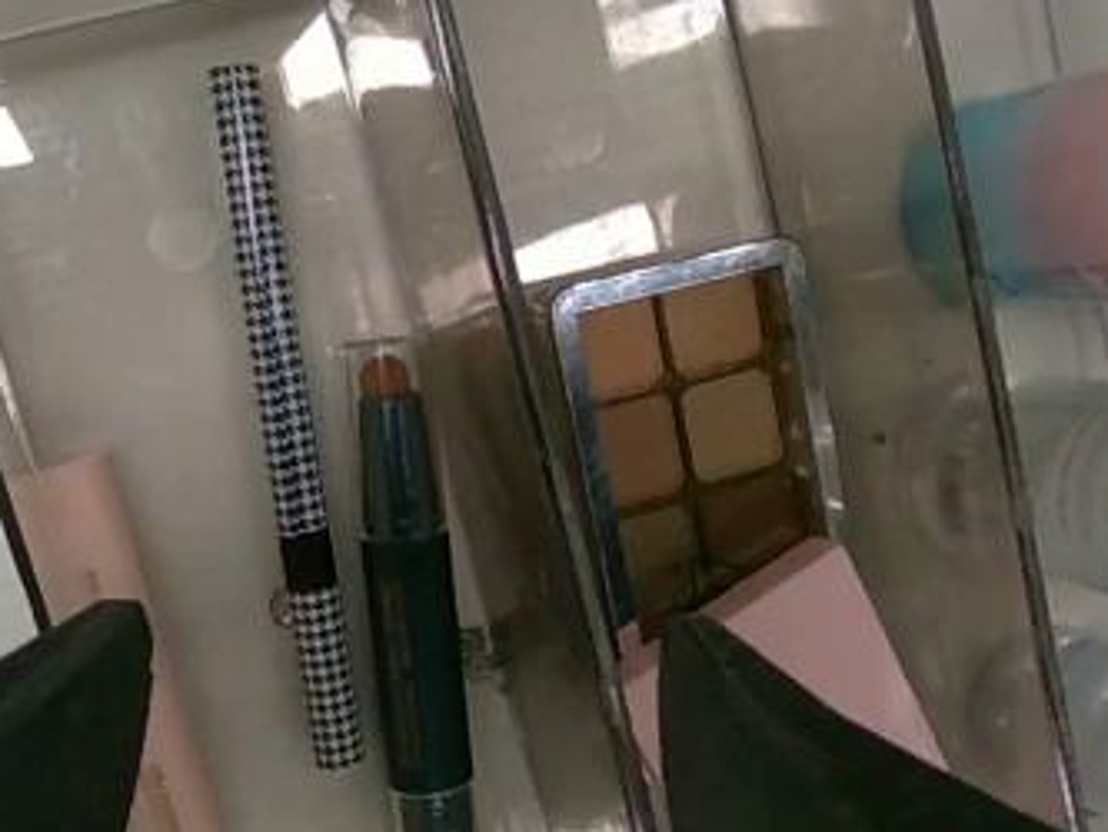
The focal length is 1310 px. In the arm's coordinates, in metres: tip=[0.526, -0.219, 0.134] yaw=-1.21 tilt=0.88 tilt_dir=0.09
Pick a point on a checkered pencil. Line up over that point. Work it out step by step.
Checkered pencil: at (241, 114)
Spot straight below the gripper: (249, 551)
Error right in the image ≈ -0.003 m
Error up in the image ≈ 0.080 m
Image right, in the arm's axes = (cos(yaw), sin(yaw)) = (cos(-1.21), sin(-1.21)) = (0.353, -0.936)
Image up, in the arm's axes = (-sin(yaw), cos(yaw)) = (0.936, 0.353)
Move = error right · image right + error up · image up = -0.003 · (0.353, -0.936) + 0.080 · (0.936, 0.353) = (0.074, 0.031) m
New position = tip + move = (0.526, -0.219) + (0.074, 0.031) = (0.600, -0.188) m
Length of the move = √(0.074² + 0.031²) = 0.080 m
Lined up already (within 0.02 m)? 0.080 ≥ 0.02, so no
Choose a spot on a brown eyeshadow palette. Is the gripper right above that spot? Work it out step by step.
Brown eyeshadow palette: at (693, 384)
Spot straight below the gripper: (249, 551)
Error right in the image ≈ 0.079 m
Error up in the image ≈ 0.032 m
Image right, in the arm's axes = (cos(yaw), sin(yaw)) = (cos(-1.21), sin(-1.21)) = (0.353, -0.936)
Image up, in the arm's axes = (-sin(yaw), cos(yaw)) = (0.936, 0.353)
Move = error right · image right + error up · image up = 0.079 · (0.353, -0.936) + 0.032 · (0.936, 0.353) = (0.058, -0.063) m
New position = tip + move = (0.526, -0.219) + (0.058, -0.063) = (0.584, -0.282) m
Length of the move = √(0.058² + (-0.063)²) = 0.086 m
Lined up (within 0.02 m)? 0.086 ≥ 0.02, so no
